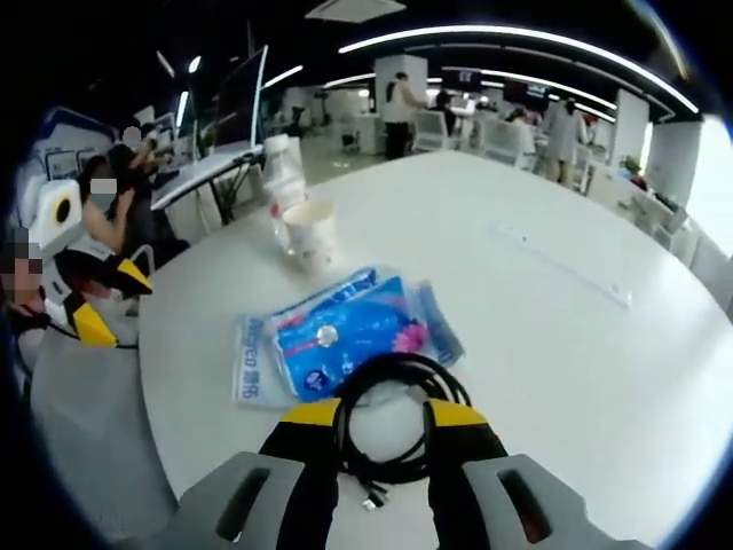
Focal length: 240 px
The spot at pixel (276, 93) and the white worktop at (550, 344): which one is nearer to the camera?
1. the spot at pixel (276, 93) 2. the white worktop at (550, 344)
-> 2.
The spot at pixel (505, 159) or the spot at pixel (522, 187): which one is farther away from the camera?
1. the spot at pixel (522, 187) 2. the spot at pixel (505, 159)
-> 2.
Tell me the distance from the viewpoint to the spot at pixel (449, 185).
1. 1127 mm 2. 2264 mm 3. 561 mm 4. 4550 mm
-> 3.
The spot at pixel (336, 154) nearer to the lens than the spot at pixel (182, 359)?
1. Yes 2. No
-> 2.
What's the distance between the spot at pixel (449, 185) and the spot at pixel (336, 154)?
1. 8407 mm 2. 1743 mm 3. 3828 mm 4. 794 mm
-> 3.
